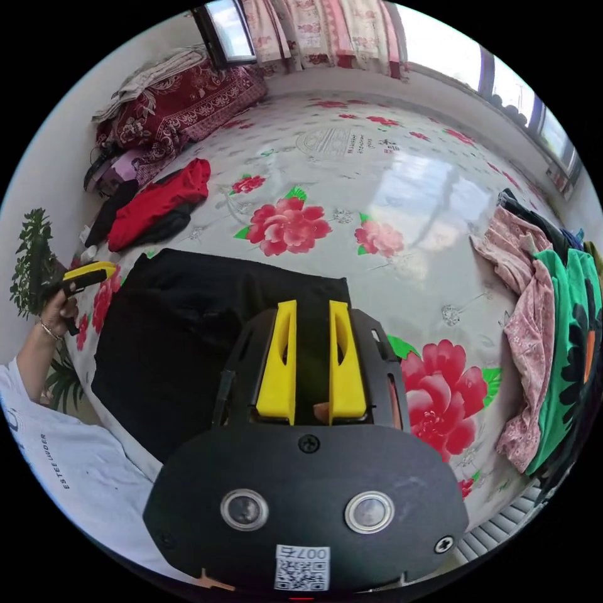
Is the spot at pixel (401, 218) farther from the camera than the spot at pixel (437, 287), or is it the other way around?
The spot at pixel (401, 218) is further.

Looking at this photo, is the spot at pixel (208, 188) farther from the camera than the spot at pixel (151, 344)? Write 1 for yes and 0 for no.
1

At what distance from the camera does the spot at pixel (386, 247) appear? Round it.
The spot at pixel (386, 247) sits about 0.25 m away.

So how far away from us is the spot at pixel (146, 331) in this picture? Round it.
Its depth is about 0.24 m.

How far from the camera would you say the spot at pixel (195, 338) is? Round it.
It's roughly 0.23 m from the lens.

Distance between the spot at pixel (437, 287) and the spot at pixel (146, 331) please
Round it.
Around 0.49 m, point to point.

